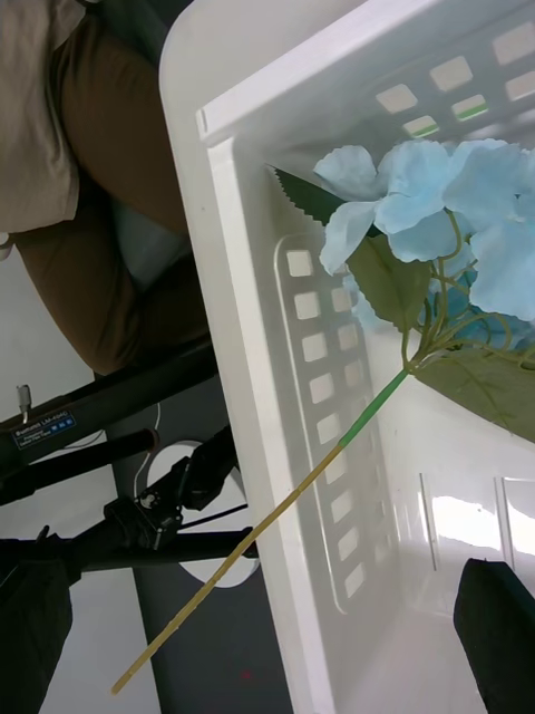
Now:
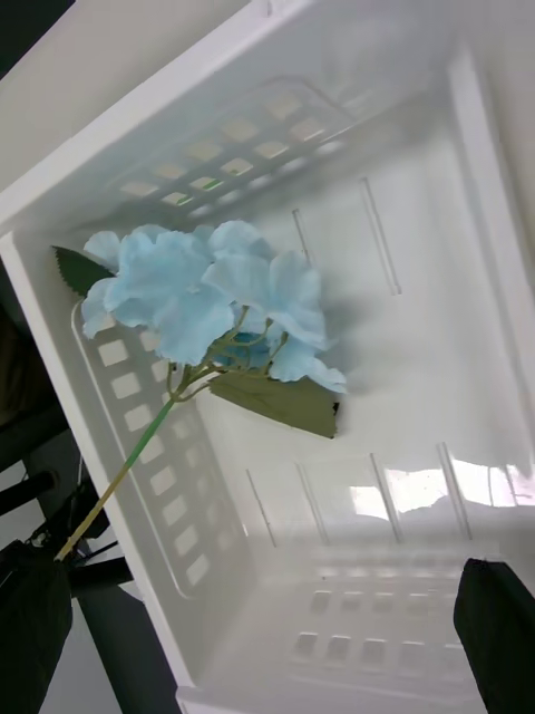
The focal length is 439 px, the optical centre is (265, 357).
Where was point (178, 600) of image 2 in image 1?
[334, 614]
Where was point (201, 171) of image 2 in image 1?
[481, 84]
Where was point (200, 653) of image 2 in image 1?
[346, 681]
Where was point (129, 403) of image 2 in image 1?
[315, 369]
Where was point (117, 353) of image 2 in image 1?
[310, 307]
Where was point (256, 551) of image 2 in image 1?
[409, 570]
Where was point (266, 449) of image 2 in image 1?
[455, 453]
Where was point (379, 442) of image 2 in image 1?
out of view
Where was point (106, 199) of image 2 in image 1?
[353, 109]
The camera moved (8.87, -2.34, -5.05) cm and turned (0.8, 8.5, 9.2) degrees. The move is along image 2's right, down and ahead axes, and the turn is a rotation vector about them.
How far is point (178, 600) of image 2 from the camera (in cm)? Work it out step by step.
Same point in image 1: (334, 614)
Lens distortion: small
With the camera's turn undone = (334, 614) rotated by (-0.8, -8.5, -9.2) degrees = (309, 608)
Disparity in x = 309 − 178 = 131 px
Pixels from centre = 309 − 265 = 44 px
Depth = (focal length × move right − pixels from centre × move ahead) / disparity = (439 × 8.87 − 44 × (-5.05)) / 131 = (3893.93 − (-222.2)) / 131 = 4116.13 / 131 = 31.4 cm
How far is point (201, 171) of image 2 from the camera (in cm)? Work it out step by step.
Same point in image 1: (481, 84)
Lens distortion: small
With the camera's turn undone = (481, 84) rotated by (-0.8, -8.5, -9.2) degrees = (362, 82)
Disparity in x = 362 − 201 = 161 px
Pixels from centre = 362 − 265 = 97 px
Depth = (focal length × move right − pixels from centre × move ahead) / disparity = (439 × 8.87 − 97 × (-5.05)) / 161 = (3893.93 − (-489.85)) / 161 = 4383.78 / 161 = 27.2 cm
